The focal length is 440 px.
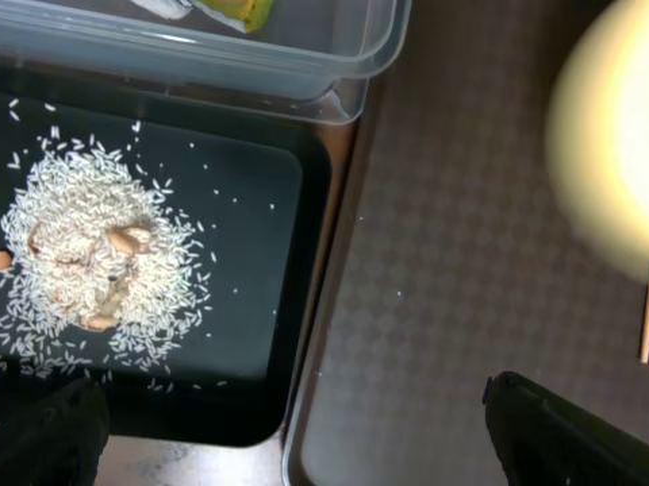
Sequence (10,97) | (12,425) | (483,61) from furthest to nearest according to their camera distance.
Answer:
(483,61)
(10,97)
(12,425)

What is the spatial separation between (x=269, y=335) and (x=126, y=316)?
9.1 cm

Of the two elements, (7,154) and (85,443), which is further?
(7,154)

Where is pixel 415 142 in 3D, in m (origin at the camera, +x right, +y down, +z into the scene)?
(0.059, -0.066, 0.292)

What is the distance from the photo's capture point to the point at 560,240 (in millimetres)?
321

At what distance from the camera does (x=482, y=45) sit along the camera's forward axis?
294 millimetres

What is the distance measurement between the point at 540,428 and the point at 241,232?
0.726ft

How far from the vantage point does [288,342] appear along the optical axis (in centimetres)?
28.5

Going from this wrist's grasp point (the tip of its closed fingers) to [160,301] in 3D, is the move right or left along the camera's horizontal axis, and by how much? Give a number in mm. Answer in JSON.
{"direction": "left", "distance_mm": 95}

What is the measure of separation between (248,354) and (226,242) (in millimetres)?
75

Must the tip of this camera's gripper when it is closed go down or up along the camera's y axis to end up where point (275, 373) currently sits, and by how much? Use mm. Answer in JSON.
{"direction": "down", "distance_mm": 52}

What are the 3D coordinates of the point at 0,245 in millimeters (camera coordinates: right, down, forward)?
(-192, 1, 245)

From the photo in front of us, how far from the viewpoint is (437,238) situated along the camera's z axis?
0.302 metres

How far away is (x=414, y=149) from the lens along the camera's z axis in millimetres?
292

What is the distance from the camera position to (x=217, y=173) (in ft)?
0.877

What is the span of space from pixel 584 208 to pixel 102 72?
12.96 inches

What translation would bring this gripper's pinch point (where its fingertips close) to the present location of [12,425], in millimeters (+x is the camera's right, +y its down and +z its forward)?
(-43, -4, -27)

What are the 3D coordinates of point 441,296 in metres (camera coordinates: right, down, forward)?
(0.079, 0.037, 0.307)

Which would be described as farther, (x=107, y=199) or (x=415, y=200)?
(x=415, y=200)

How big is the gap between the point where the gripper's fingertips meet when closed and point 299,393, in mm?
208

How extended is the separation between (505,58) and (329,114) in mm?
126

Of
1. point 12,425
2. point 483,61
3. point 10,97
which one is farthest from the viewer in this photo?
point 483,61

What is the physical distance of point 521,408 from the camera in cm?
8.1

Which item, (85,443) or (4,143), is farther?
(4,143)

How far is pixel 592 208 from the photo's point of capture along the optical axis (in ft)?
1.061

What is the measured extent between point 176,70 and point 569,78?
25.7 cm

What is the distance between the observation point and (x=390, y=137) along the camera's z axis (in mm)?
288
